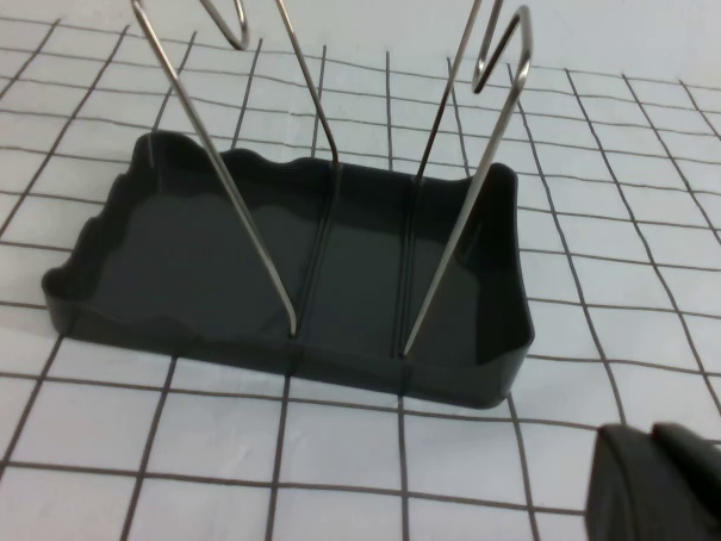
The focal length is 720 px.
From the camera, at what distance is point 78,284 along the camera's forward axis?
336 mm

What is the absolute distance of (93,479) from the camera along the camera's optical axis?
10.54 inches

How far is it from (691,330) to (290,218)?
0.223 metres

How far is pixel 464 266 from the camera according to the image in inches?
15.49

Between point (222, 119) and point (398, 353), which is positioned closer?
point (398, 353)

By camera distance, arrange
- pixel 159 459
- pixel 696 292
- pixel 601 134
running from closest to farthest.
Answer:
pixel 159 459 < pixel 696 292 < pixel 601 134

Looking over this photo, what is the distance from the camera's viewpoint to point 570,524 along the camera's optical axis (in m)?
0.283

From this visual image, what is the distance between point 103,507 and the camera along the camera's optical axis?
0.855 ft

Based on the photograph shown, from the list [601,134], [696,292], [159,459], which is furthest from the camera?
[601,134]

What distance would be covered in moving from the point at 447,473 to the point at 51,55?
1.294ft

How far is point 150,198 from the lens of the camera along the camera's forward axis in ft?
1.301

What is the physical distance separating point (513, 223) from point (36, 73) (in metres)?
0.324

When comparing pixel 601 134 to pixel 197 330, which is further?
pixel 601 134

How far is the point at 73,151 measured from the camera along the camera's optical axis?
421mm

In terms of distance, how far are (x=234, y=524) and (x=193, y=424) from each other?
0.047m

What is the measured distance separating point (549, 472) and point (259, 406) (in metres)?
0.124

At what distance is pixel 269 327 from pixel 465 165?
0.201m

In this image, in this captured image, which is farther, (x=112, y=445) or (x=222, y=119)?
(x=222, y=119)

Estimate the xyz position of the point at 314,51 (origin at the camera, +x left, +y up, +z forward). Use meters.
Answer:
(0.036, 0.168, 0.560)

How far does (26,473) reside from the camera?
0.871ft

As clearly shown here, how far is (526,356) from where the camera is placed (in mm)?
351

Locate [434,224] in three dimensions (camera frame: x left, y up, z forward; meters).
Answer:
(-0.043, 0.027, 0.419)

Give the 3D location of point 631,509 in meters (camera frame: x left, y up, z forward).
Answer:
(-0.034, -0.030, 0.091)
